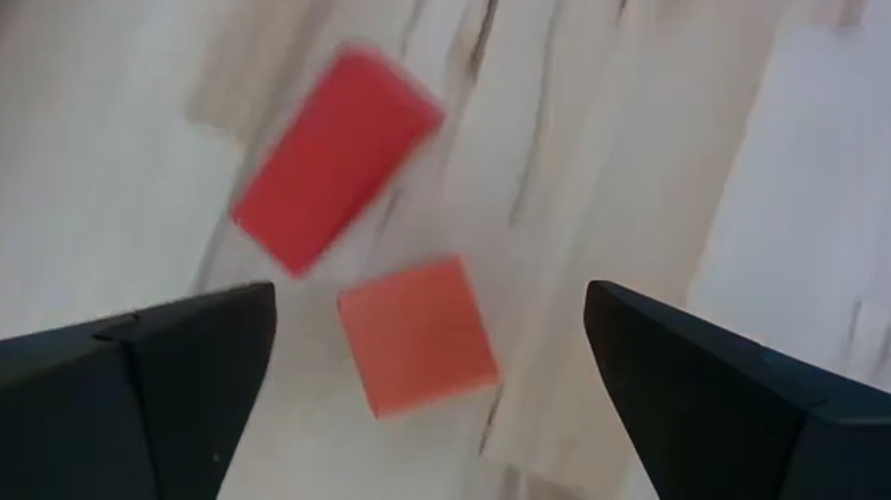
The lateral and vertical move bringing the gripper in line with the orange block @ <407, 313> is 5 mm to the left and 4 mm down.
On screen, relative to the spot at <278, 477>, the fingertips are higher.
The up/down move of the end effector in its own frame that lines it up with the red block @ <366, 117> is 34 mm up.
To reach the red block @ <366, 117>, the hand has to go left.
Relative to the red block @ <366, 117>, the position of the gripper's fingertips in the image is lower.
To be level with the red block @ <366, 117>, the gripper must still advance 34 mm.
